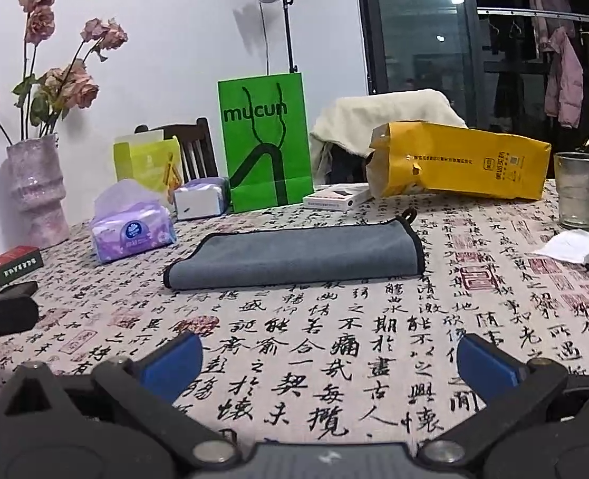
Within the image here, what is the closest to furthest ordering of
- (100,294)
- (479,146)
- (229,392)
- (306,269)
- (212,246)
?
(229,392)
(306,269)
(100,294)
(212,246)
(479,146)

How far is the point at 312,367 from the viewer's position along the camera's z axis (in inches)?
11.03

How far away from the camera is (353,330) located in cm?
32.2

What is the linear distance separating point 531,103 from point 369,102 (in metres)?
2.293

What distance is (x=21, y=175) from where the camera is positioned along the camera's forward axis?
68.7cm

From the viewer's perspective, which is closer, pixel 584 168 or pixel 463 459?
pixel 463 459

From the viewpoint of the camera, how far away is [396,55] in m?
2.098

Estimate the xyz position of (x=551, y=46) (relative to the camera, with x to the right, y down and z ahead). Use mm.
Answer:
(1933, -1506, 2263)

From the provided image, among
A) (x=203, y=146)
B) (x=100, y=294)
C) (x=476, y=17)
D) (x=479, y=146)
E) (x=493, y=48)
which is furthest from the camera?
(x=493, y=48)

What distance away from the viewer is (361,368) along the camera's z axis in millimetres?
273

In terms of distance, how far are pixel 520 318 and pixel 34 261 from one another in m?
0.751

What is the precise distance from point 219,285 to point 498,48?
3.342 meters

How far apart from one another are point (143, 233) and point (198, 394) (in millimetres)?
405

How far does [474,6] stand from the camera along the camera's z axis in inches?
71.34

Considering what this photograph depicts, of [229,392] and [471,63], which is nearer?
[229,392]

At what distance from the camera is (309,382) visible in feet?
0.872

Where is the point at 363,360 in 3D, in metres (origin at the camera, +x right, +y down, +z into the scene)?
(0.051, 0.090, 0.281)

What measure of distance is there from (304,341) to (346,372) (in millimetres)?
56

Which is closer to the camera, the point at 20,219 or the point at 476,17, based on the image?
the point at 20,219

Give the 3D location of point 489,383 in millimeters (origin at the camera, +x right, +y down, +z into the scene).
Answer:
(56, 42, 99)

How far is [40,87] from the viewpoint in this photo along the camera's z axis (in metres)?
0.664

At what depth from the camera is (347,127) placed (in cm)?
158.5

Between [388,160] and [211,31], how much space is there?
4.678ft
